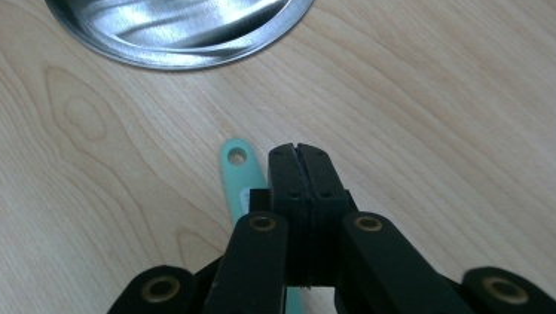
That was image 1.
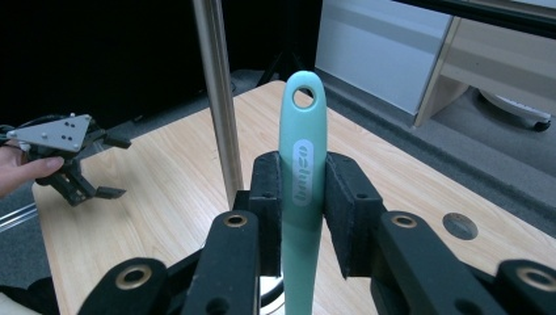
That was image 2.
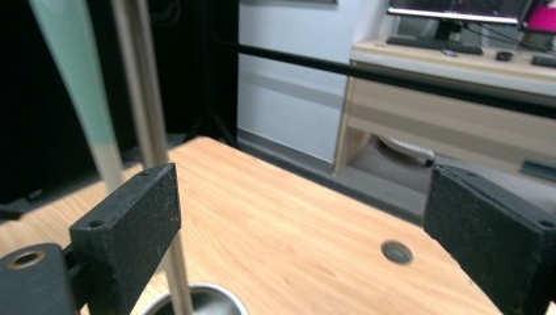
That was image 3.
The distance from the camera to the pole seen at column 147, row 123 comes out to 18 centimeters.
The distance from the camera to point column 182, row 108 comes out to 182 centimeters.
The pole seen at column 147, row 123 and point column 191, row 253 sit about 31 centimeters from each other.
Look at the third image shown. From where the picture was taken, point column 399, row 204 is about 152 centimeters away.
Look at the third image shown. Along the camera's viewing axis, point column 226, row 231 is 48 centimeters out.
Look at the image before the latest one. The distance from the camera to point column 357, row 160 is 55 centimeters.
